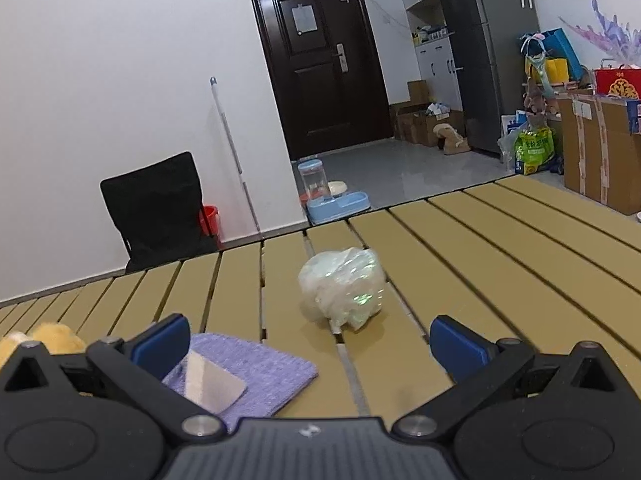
Operator: What does the crumpled plastic wad measure across? Answer in centimeters. Digits only.
Robot: 6
Operator: Estimate the distance from the camera to the purple pouch. Answer in centimeters. Digits only.
Robot: 24
